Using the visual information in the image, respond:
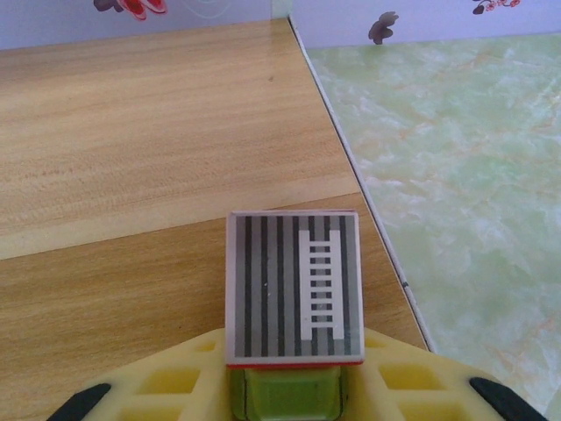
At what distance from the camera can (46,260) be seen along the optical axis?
11.3cm

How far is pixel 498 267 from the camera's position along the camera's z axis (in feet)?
0.952

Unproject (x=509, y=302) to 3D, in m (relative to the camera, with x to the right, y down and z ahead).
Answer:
(0.185, 0.074, 0.275)

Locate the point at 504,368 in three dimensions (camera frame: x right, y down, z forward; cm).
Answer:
(16.4, 11.7, 25.0)

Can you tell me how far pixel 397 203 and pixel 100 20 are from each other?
1.209ft

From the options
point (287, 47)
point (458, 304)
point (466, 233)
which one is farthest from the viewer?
point (466, 233)

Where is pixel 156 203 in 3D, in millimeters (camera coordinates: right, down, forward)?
(-47, -3, 126)

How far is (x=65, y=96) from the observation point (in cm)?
15.3

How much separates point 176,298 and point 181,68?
0.371 feet

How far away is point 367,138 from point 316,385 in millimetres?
324

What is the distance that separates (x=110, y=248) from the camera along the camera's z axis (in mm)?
116

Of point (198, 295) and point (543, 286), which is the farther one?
point (543, 286)

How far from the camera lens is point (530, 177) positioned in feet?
1.119

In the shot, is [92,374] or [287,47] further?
[287,47]

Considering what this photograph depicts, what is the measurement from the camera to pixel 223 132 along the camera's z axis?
144 mm

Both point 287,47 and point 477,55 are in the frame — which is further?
point 477,55

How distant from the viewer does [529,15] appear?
44.2 cm

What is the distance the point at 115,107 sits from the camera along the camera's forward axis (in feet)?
0.492

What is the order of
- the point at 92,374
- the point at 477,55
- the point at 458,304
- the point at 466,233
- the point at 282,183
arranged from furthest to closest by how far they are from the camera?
the point at 477,55 → the point at 466,233 → the point at 458,304 → the point at 282,183 → the point at 92,374

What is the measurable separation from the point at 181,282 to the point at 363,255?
62mm

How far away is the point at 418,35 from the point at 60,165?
459mm

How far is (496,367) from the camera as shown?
0.821 ft

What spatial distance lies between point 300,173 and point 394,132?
266 mm
